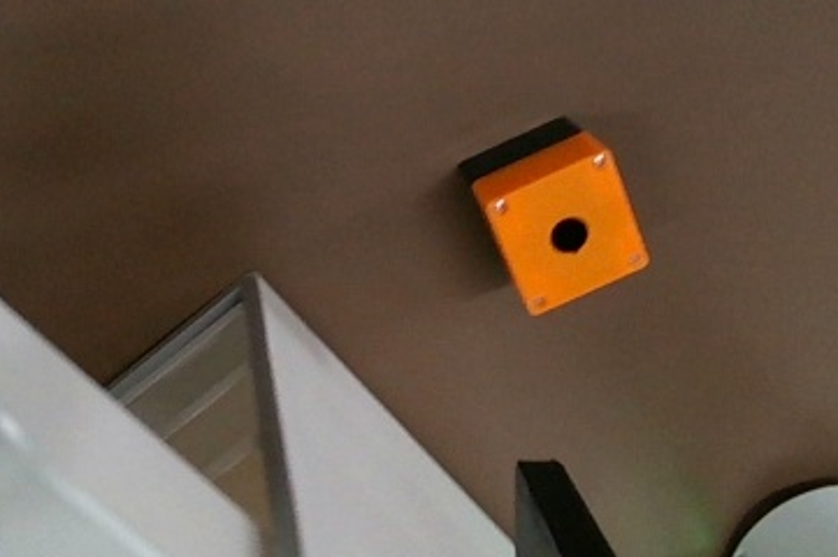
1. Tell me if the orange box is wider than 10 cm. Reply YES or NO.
NO
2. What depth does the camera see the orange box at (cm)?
48.4
